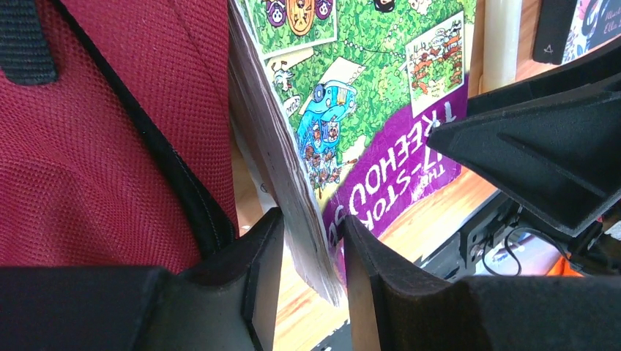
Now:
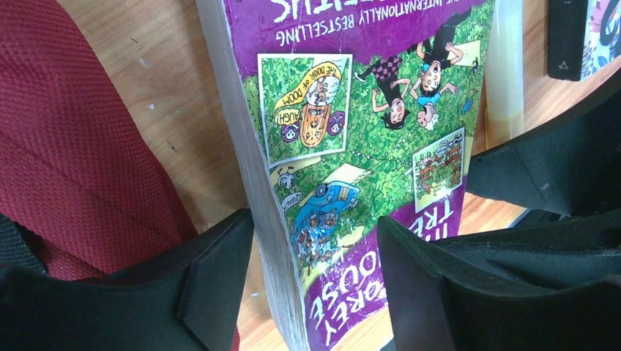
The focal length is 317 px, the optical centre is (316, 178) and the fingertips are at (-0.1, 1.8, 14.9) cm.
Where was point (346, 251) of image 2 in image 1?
[352, 167]
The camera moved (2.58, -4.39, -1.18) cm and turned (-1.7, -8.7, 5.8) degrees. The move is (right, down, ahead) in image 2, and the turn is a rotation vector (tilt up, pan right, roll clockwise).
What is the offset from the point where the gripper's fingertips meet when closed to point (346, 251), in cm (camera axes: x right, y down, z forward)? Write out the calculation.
Match in image 1: (352, 167)
Lens distortion: small
With the camera's turn undone = (352, 167) rotated by (1.7, 8.7, -5.8) degrees = (400, 151)
Disparity in y = 151 - 251 = -100 px
Pixels from centre = 151 - 178 = -27 px
Depth = (focal length × move down - pixels from centre × move ahead) / disparity = (317 × (-4.39) - (-27) × (-1.18)) / (-100) = (-1391.63 - 31.86) / (-100) = -1423.49 / (-100) = 14.2 cm
Right of the camera = (x - centre x) × depth / focal length = (346 - 316) × 14.2 / 317 = 1.3 cm
Down from the camera = (y - centre y) × depth / focal length = (251 - 178) × 14.2 / 317 = 3.3 cm
From the fingertips = (right, down, depth) - fingertips = (1.3, 3.3, 14.2) - (-0.1, 1.8, 14.9) = (1.4, 1.5, -0.7) cm
Would closing now pinch that exact spot? yes
